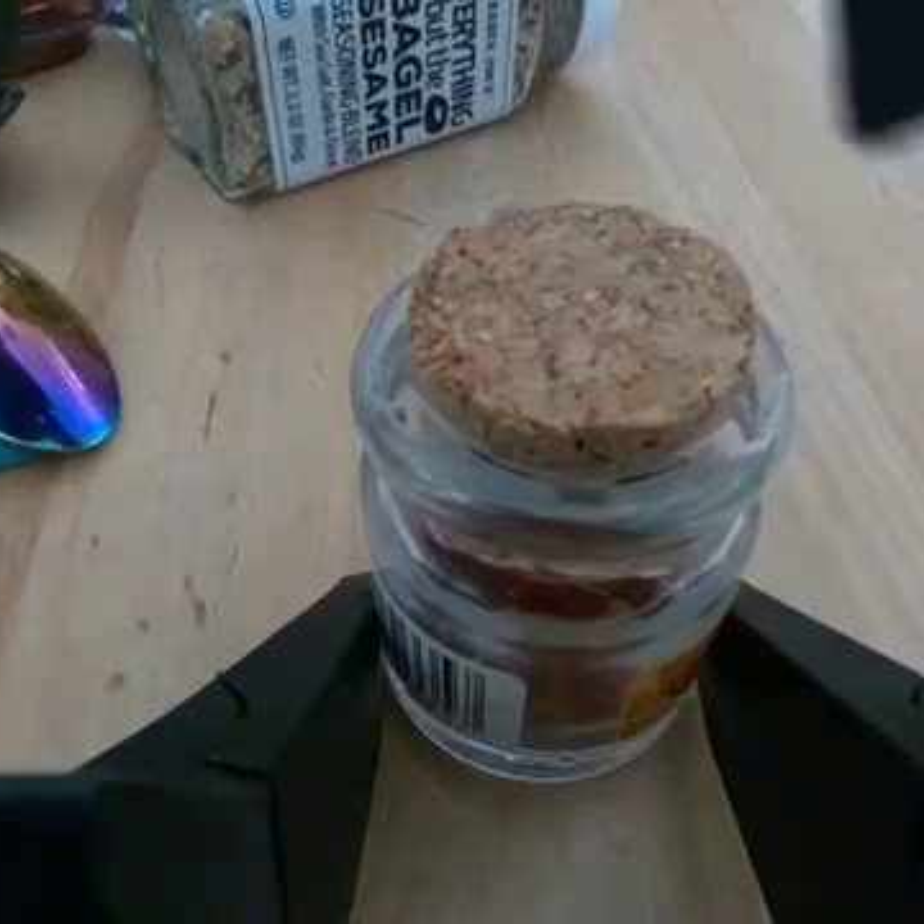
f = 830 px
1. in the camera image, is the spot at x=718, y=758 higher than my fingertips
No.
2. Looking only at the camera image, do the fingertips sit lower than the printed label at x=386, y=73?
Yes.
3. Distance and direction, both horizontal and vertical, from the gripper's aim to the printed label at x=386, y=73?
Aligning the claw with the printed label at x=386, y=73 in the end effector's frame takes 2.5 cm left and 7.2 cm up.
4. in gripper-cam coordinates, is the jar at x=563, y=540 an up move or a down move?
Per the wrist feed, pointing the jaws at the jar at x=563, y=540 needs a move up.
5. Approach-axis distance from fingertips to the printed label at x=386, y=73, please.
The fingertips would draw level with the printed label at x=386, y=73 after a forward move of 9.6 cm.
